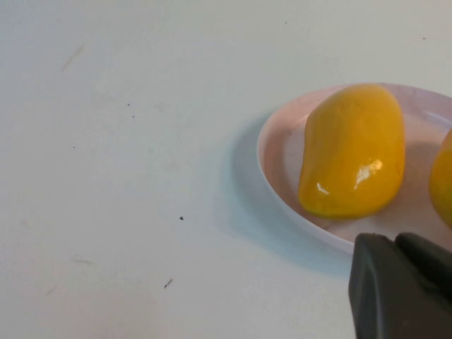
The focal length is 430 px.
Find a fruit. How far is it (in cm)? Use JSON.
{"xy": [354, 155], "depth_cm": 24.7}
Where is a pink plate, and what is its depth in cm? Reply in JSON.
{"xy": [427, 109], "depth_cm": 35.3}
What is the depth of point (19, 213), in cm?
29.1
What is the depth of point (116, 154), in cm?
33.5
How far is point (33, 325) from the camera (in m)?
0.23
